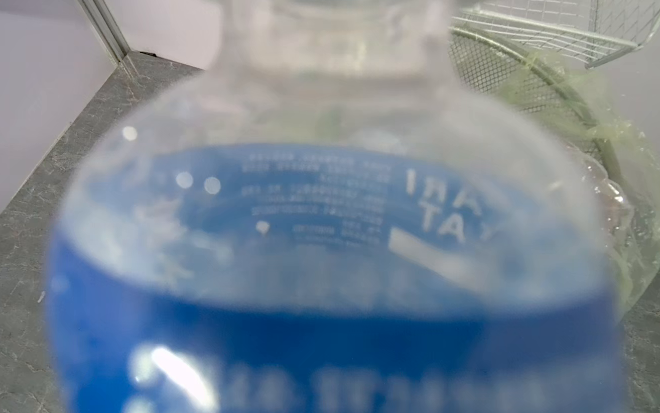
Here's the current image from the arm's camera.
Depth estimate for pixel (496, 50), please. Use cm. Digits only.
28.5
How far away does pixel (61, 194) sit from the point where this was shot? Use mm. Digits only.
541
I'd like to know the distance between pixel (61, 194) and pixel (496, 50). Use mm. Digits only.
656
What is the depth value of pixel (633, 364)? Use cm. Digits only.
45.8
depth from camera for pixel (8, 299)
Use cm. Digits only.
45.6
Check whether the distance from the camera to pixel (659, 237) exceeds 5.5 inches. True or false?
True.
